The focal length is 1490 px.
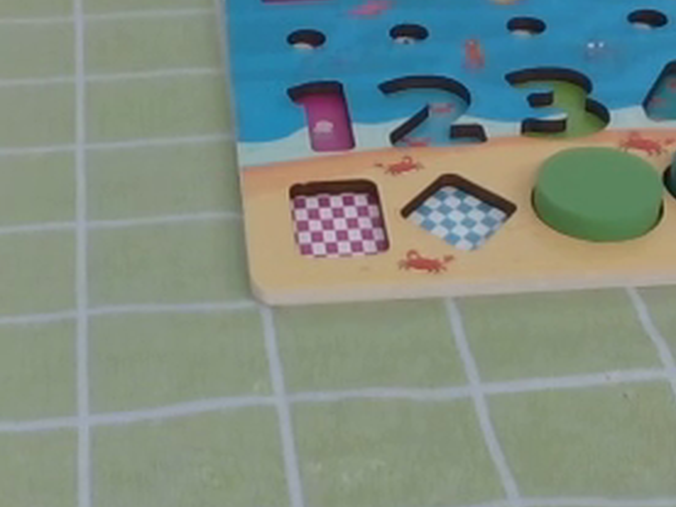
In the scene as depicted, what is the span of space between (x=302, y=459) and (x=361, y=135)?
11.1 centimetres

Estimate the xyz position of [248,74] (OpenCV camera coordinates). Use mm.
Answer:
(-24, -47, 394)

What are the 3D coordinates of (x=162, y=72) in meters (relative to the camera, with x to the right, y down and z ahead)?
(-0.047, -0.049, 0.402)

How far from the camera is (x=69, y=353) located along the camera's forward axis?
30.9 centimetres

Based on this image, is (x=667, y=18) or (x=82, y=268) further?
(x=667, y=18)

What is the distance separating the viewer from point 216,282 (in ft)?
1.080

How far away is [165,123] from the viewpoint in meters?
0.382

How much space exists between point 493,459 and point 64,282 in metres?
0.106

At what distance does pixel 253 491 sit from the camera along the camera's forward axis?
278 millimetres

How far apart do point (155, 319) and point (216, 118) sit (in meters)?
0.082

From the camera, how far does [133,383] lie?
0.302m

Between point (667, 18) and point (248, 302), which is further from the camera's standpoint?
point (667, 18)

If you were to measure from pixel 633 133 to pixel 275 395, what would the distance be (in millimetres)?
124

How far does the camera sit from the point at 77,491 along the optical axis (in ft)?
0.909

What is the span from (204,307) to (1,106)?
102 millimetres

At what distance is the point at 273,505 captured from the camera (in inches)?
10.82

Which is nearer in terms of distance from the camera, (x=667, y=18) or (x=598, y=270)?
(x=598, y=270)

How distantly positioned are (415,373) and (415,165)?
7.2cm

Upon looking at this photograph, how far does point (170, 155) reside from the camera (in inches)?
14.59

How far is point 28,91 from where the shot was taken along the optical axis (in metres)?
0.394

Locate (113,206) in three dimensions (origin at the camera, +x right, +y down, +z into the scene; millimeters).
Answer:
(-53, -11, 352)
